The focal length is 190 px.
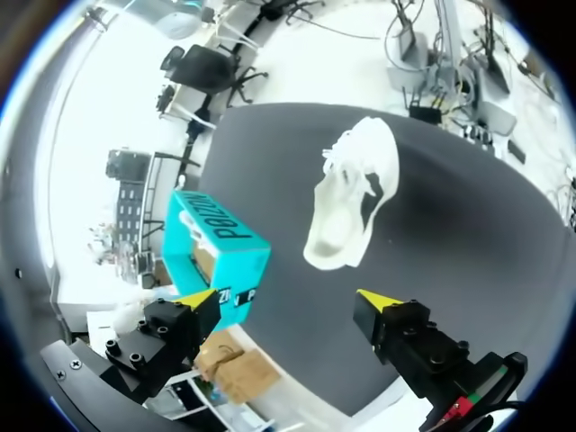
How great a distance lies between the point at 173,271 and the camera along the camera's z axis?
602 mm

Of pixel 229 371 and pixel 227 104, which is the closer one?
pixel 229 371

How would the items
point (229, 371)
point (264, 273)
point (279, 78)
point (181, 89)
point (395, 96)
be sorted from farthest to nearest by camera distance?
point (181, 89)
point (279, 78)
point (229, 371)
point (395, 96)
point (264, 273)

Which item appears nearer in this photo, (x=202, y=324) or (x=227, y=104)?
(x=202, y=324)

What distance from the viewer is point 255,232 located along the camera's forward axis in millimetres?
520

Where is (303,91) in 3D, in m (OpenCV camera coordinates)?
(0.132, -1.133, 1.381)

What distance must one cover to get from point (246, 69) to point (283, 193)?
245.5cm

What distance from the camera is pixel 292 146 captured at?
17.99 inches

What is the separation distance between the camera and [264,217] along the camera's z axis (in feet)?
1.650

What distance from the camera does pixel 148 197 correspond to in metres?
2.390

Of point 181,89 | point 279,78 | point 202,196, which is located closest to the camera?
point 202,196

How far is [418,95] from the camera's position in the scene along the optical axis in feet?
2.324

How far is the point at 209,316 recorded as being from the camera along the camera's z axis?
8.8 centimetres

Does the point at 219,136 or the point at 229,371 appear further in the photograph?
the point at 229,371

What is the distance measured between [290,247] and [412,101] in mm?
1068

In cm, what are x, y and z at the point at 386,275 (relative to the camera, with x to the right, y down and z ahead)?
(18.1, 10.1, 30.8)

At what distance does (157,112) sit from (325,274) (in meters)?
2.990

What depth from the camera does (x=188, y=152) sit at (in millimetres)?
2600

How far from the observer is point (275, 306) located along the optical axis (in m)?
0.464

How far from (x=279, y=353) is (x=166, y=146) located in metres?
2.994

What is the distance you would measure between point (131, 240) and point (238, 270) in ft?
9.055

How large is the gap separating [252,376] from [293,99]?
2515 millimetres

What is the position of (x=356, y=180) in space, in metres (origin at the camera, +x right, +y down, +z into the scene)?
(0.100, -0.060, 0.263)
